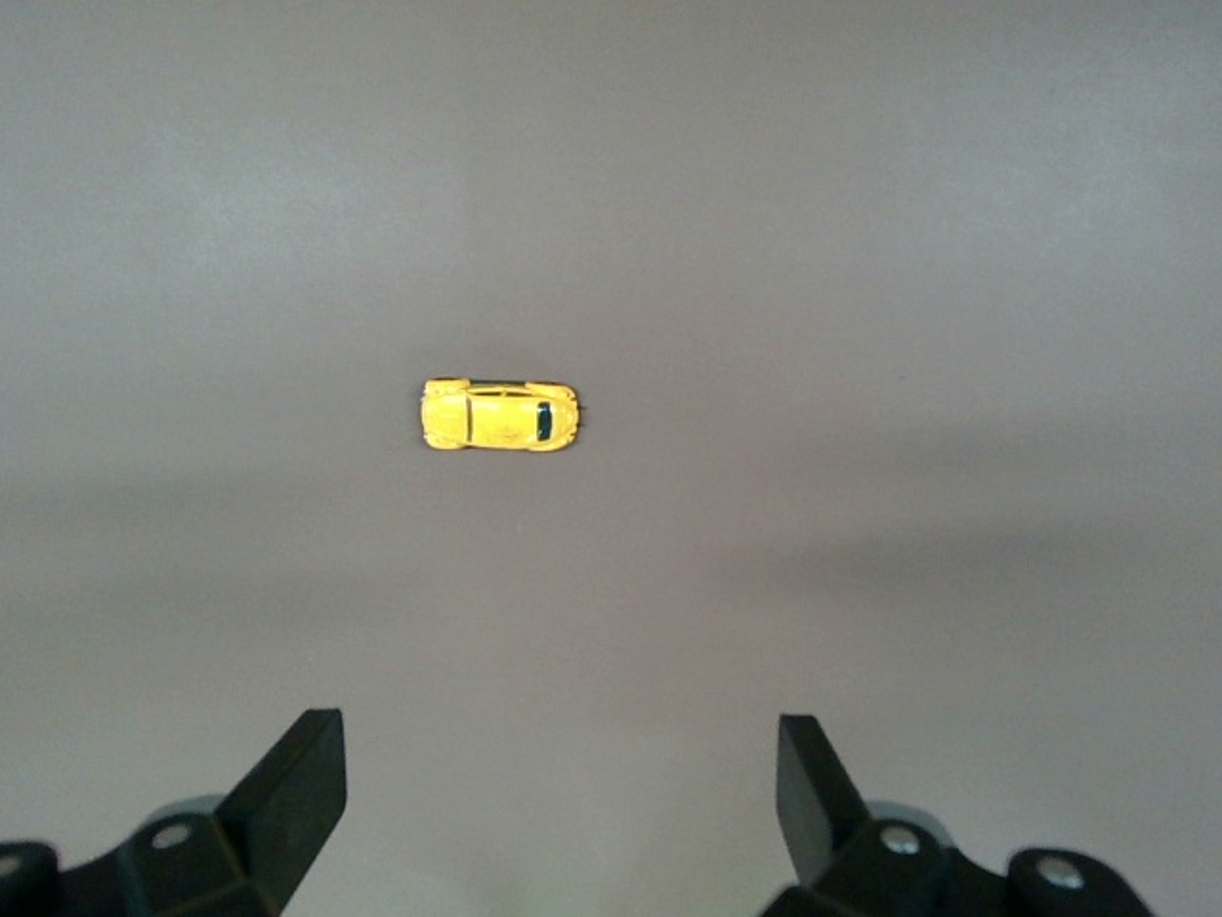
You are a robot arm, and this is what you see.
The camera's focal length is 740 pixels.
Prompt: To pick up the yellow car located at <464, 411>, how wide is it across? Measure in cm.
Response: Somewhere near 4.6 centimetres.

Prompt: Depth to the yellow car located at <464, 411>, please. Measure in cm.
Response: Somewhere near 48.5 centimetres.

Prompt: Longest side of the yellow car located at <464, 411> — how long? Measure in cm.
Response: That's around 10.4 centimetres.

